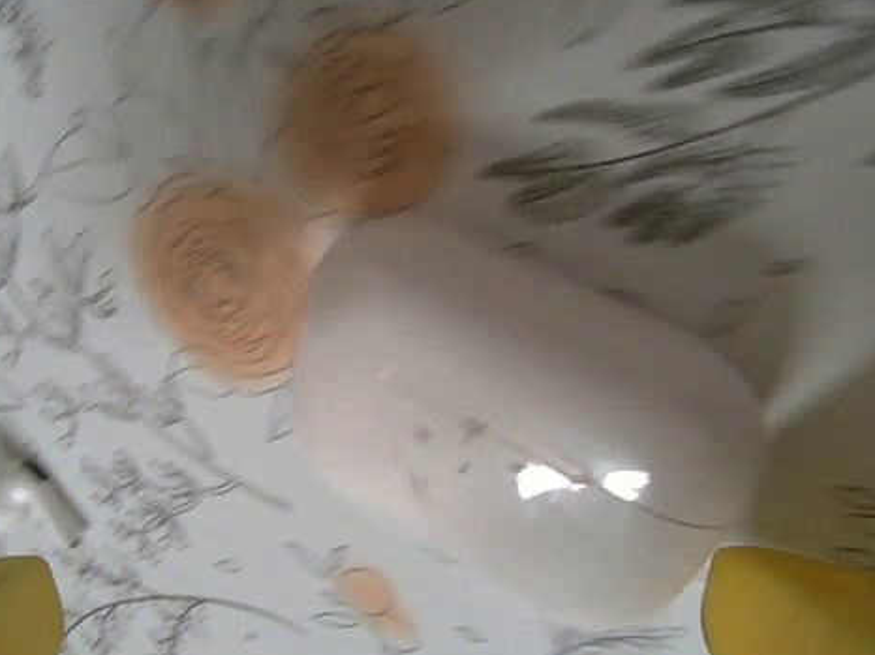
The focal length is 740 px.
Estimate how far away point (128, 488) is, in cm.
16.7
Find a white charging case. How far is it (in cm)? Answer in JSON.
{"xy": [519, 419], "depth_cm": 8.6}
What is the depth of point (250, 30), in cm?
10.6
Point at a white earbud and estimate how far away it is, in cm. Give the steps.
Pixel: (21, 492)
Edge pixels: (1, 525), (48, 470)
Size in pixels = sqrt((48 - 1)**2 + (525 - 470)**2) = 72 px
Real size ~ 1.8 cm
Depth = focal length * real size / size in pixels = 740 * 1.8 / 72 = 18.5 cm
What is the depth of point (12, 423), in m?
0.182
